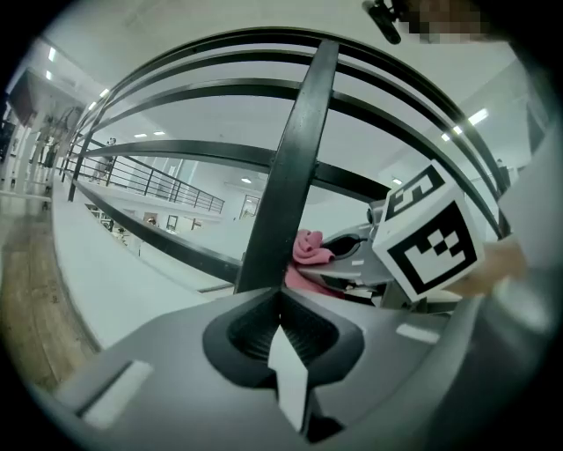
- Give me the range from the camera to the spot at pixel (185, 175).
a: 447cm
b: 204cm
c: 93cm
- a
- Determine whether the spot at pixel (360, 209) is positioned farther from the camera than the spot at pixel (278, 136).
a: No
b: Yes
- a
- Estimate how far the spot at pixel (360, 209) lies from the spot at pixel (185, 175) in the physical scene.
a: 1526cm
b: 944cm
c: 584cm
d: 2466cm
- c
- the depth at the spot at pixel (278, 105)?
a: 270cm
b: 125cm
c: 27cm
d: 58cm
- a
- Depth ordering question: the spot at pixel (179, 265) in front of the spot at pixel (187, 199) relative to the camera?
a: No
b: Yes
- b
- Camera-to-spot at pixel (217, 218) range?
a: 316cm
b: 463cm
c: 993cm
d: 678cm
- d
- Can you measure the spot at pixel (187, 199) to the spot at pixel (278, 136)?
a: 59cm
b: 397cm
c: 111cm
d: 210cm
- b
